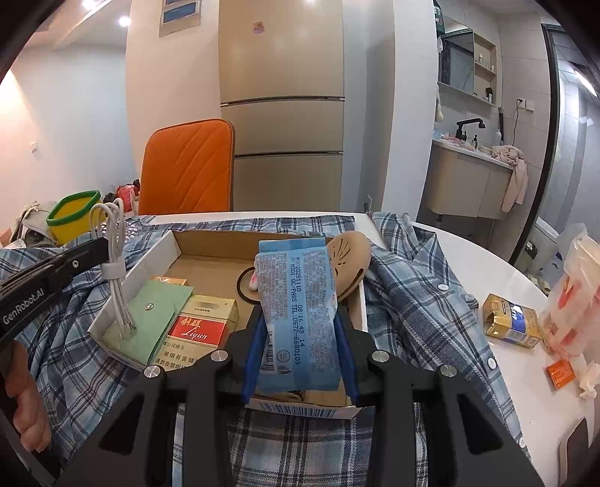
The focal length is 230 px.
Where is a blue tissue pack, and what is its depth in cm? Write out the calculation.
Position in the image: (300, 299)
Edge pixels: (264, 316), (335, 313)
Apparent size = sqrt((335 - 264)^2 + (316 - 313)^2) = 71 px
Actual size ≈ 3.5 cm
Distance = focal length * actual size / apparent size = 230 * 3.5 / 71 = 11.3 cm
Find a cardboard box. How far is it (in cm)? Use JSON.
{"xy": [210, 244], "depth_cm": 28.2}
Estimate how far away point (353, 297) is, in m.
0.202
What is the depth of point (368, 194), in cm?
136.9
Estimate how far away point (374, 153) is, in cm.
119.6
